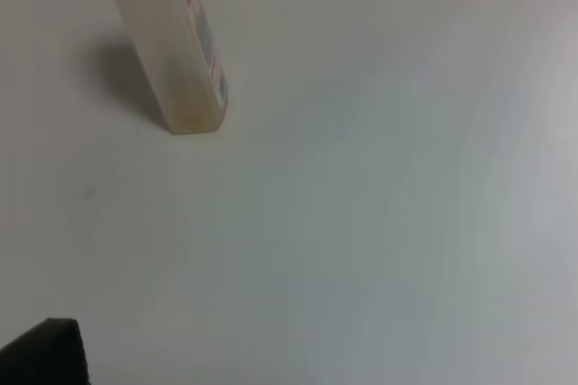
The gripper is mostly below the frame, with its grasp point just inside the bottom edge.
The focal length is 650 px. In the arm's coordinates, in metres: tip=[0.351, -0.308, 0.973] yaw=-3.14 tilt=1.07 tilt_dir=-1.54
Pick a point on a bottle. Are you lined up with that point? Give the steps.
Bottle: at (169, 40)
Where the gripper would land, going straight down: below the image
Gap right in the image ≈ -0.128 m
Gap up in the image ≈ 0.312 m
Image right, in the arm's axes = (cos(yaw), sin(yaw)) = (cos(-3.14), sin(-3.14)) = (-1.000, -0.002)
Image up, in the arm's axes = (-sin(yaw), cos(yaw)) = (0.002, -1.000)
Move = gap right × image right + gap up × image up = -0.128 × (-1.000, -0.002) + 0.312 × (0.002, -1.000) = (0.129, -0.312) m
Target = tip + move = (0.351, -0.308) + (0.129, -0.312) = (0.480, -0.620) m
Length of the move = √(0.129² + (-0.312)²) = 0.338 m
Lined up (within 0.02 m)? 0.338 ≥ 0.02, so no
